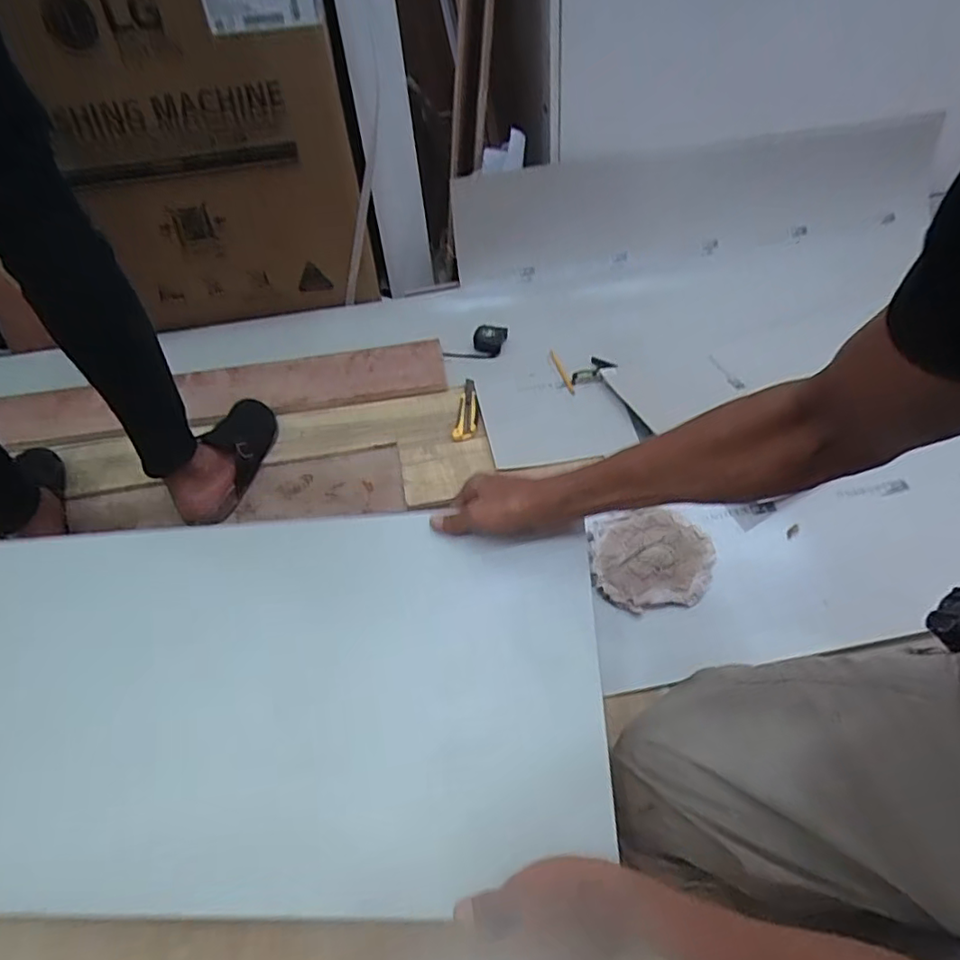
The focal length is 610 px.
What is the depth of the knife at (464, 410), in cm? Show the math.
Edges: (472, 379), (457, 441)
Real size parallel to the image plane ≈ 11.5 cm
Size in the image = √((472 - 457)² + (441 - 379)²) = 64 px
Distance from the camera = focal length × real size / size in the image = 610 × 11.5 / 64 = 109.6 cm
